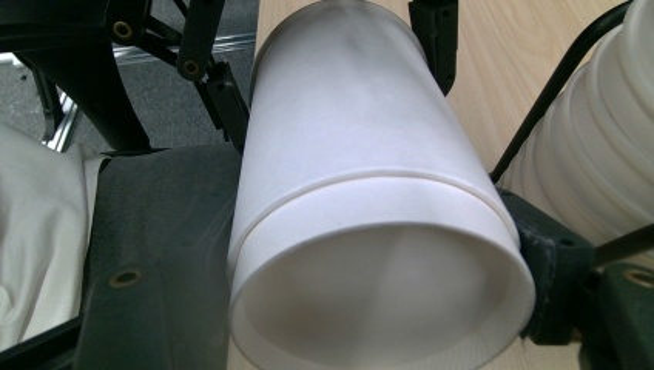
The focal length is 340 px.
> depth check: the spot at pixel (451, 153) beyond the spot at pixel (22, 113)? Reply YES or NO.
NO.
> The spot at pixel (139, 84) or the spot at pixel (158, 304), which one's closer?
spot at pixel (158, 304)
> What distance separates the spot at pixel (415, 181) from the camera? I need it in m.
0.062
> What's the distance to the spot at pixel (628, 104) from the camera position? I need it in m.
0.094
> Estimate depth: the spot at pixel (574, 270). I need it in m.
0.068
